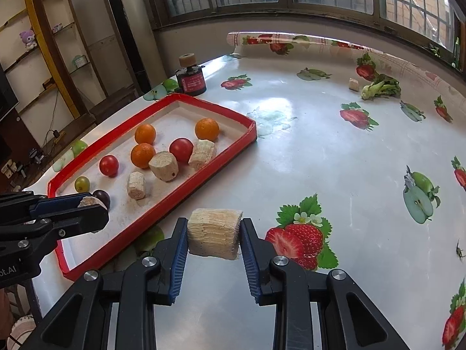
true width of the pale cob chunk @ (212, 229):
30 millimeters.
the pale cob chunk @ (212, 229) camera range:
110 millimeters.
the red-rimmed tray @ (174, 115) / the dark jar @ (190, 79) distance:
93 millimeters.
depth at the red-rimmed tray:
361 millimeters.
